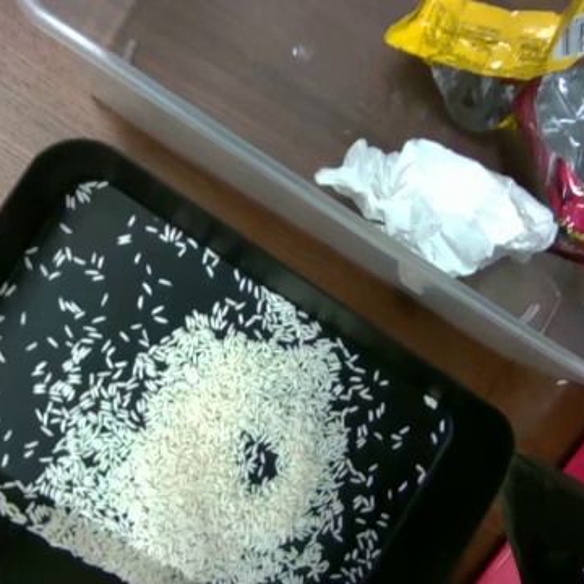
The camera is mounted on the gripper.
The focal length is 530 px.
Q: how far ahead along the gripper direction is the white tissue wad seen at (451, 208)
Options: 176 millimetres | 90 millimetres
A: 176 millimetres
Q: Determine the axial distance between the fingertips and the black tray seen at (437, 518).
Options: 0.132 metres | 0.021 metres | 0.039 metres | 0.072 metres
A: 0.132 metres
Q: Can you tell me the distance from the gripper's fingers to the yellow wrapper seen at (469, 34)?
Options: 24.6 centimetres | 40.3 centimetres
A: 24.6 centimetres
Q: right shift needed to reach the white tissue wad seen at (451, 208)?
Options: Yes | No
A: Yes
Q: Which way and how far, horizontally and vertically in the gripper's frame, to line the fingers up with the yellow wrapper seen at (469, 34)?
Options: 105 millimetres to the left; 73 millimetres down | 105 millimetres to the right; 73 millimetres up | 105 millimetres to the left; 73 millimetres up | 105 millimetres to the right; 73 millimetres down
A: 105 millimetres to the right; 73 millimetres up
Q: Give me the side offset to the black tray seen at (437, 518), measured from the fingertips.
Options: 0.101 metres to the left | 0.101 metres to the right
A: 0.101 metres to the right
